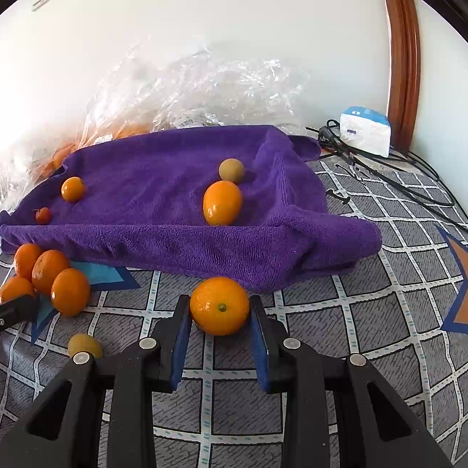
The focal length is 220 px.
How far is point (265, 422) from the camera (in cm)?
8.5
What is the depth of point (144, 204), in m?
0.21
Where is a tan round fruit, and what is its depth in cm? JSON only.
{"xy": [232, 171], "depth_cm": 20.9}
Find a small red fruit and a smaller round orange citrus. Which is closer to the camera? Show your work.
Small red fruit: at (42, 215), depth ≈ 21.0 cm
Smaller round orange citrus: at (220, 302), depth ≈ 10.0 cm
Depths: 10.0 < 21.0
Closer to the camera: smaller round orange citrus
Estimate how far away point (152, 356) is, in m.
0.07
